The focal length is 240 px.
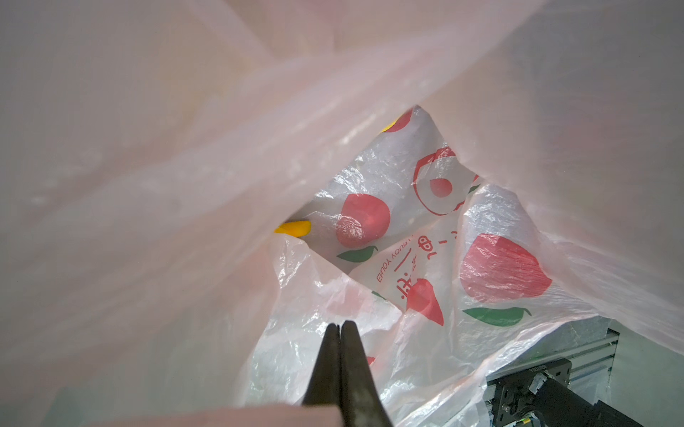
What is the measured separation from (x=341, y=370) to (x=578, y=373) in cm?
65.8

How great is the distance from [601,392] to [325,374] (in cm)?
80.1

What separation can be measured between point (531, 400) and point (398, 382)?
395mm

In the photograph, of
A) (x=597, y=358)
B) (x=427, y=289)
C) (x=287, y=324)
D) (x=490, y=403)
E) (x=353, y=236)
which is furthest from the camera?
(x=597, y=358)

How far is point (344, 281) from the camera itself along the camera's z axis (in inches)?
6.14

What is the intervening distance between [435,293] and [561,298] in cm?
7.3

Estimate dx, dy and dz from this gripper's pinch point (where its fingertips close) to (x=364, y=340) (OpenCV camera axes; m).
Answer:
(0.016, 0.035, 0.066)

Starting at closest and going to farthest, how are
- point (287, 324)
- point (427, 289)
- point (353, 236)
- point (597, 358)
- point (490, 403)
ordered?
point (287, 324)
point (427, 289)
point (353, 236)
point (490, 403)
point (597, 358)

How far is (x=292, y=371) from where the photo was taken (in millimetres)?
145

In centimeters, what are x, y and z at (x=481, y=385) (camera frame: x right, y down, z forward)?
(8.8, 10.7, 15.0)

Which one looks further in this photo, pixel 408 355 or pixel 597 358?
pixel 597 358

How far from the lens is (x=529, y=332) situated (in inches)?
5.80

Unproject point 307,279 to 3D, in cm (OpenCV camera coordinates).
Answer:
(-2.2, 4.5, 15.2)

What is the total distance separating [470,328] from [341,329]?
0.374 feet

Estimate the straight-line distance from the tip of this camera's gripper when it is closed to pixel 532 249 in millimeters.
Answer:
145

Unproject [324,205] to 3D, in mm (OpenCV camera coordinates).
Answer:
(-16, 2, 209)

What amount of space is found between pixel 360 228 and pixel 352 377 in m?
0.157

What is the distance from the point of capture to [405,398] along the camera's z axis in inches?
5.71

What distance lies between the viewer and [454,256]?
0.183m

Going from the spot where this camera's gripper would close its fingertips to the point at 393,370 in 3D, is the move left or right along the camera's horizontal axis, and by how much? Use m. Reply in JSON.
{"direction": "right", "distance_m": 0.034}

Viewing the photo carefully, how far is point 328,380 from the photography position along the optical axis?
0.215 ft

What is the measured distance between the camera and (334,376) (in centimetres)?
6.7

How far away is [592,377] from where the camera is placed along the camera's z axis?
49.1cm

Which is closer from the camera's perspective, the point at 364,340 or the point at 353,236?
the point at 364,340

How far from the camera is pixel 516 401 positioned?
365 mm

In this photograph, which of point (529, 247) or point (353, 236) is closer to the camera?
point (529, 247)

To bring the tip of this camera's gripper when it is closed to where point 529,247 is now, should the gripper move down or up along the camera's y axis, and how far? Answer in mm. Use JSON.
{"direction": "up", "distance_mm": 23}
